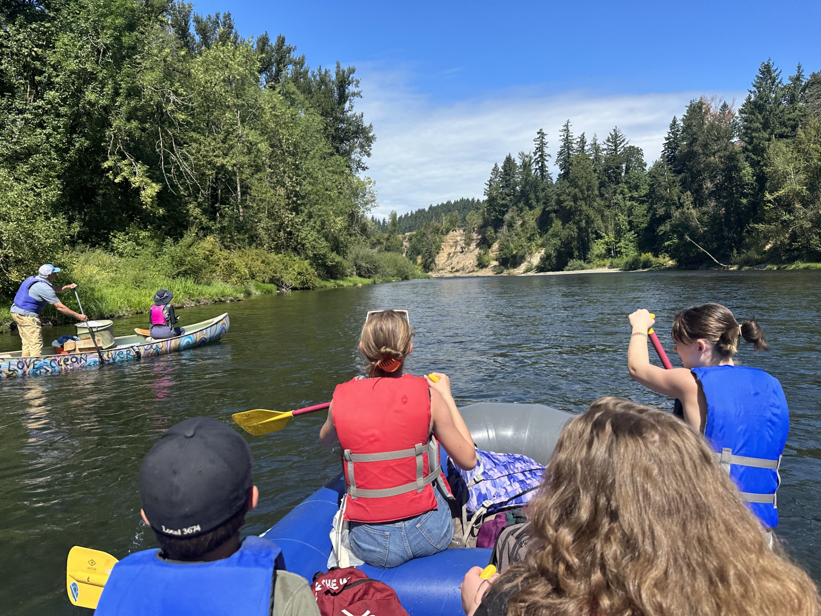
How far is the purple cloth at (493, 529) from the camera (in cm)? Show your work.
Edge pixels: (502, 511), (479, 547)
True span: about 21.7 cm
Apparent span = sqrt((502 - 479)^2 + (547 - 511)^2) = 43 px
Focal length: about 520 px
Depth = focal length * true span / apparent span = 520 * 21.7 / 43 = 262.4 cm
